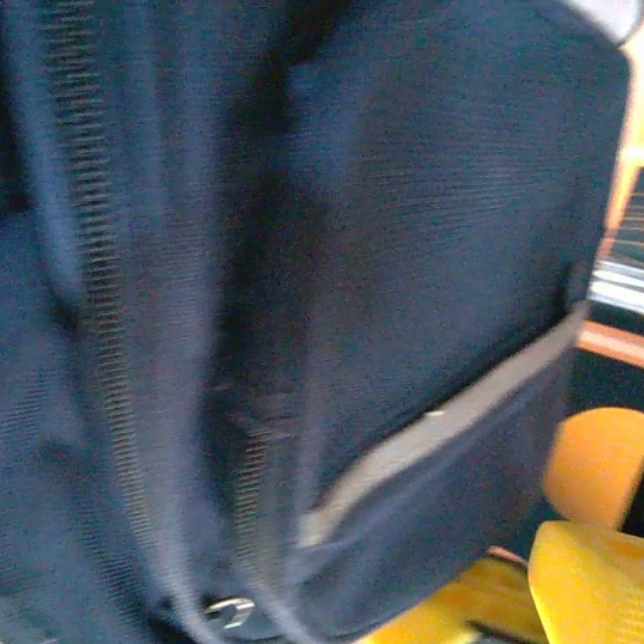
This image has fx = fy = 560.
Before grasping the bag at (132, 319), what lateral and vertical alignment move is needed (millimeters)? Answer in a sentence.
For a straight-on approach to the bag at (132, 319), shift the end effector 19 mm left and 36 mm up.
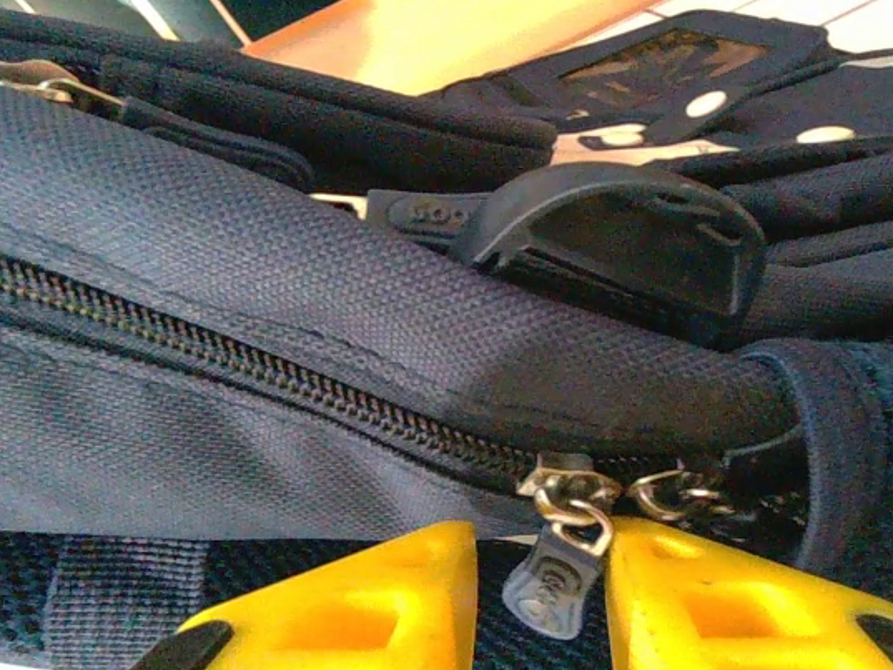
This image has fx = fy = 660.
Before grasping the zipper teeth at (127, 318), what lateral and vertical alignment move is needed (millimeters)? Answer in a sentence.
For a straight-on approach to the zipper teeth at (127, 318), shift the end effector 56 mm left and 32 mm up.
